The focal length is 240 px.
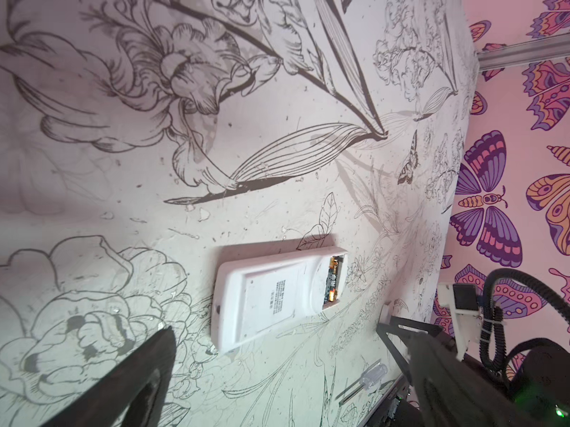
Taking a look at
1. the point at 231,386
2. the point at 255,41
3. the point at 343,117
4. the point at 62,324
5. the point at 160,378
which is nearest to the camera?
the point at 160,378

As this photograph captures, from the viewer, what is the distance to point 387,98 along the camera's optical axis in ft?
0.94

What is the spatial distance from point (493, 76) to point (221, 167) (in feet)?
2.69

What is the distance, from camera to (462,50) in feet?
1.56

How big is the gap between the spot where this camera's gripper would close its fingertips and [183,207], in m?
0.09

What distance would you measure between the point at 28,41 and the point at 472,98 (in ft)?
2.63

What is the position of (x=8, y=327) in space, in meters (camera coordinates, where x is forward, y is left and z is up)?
(0.101, 0.112, -0.043)

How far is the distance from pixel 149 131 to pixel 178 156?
0.058ft

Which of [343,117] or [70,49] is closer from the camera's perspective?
[70,49]

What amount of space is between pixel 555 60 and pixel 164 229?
87.5cm

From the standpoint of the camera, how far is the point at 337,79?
21.6 cm

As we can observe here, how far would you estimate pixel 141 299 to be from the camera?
0.13 meters

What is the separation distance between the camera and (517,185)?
0.58 m

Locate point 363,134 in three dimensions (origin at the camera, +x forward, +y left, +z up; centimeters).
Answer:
(26.3, -8.8, 8.3)

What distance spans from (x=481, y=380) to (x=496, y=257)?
0.73m

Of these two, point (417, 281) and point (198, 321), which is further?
point (417, 281)

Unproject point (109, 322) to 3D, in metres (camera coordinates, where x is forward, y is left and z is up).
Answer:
(0.125, 0.089, -0.052)

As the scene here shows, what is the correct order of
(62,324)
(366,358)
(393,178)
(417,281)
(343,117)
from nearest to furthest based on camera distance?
(62,324)
(343,117)
(393,178)
(366,358)
(417,281)

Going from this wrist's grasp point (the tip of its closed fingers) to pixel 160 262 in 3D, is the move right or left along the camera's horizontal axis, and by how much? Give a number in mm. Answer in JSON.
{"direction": "left", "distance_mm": 71}

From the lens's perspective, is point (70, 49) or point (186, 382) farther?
point (186, 382)

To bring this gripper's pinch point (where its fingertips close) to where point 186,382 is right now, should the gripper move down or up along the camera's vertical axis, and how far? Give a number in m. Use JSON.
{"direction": "down", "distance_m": 0.055}

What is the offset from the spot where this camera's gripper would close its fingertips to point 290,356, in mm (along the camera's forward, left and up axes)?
(142, -4, -81)

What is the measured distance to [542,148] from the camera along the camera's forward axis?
21.67 inches

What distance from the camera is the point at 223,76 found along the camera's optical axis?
0.14 meters

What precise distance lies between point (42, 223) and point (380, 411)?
1.846 ft

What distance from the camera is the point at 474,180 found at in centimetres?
64.2

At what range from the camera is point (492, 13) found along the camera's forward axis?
1.599 ft
